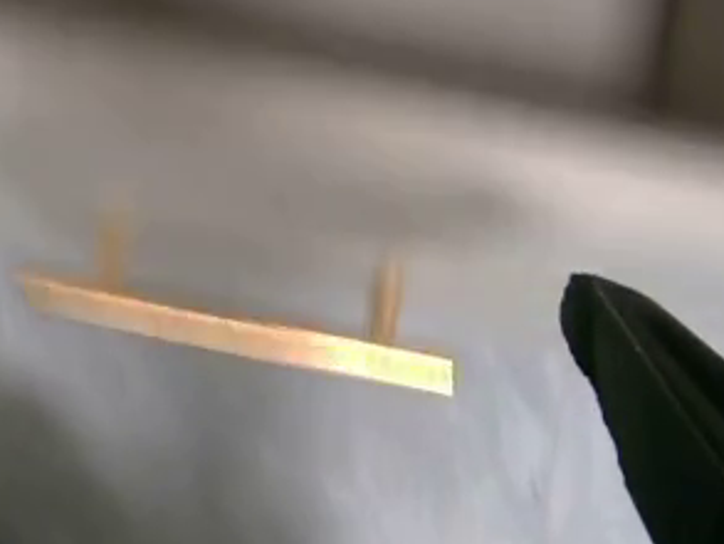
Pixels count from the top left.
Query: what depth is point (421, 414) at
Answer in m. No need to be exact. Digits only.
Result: 0.67
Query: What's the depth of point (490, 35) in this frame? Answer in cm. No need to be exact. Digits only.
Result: 36
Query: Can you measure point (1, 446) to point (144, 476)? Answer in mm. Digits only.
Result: 122
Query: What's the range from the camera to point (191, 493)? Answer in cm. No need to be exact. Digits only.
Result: 65
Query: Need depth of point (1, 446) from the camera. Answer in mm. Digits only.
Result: 621
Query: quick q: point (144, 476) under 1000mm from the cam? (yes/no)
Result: yes
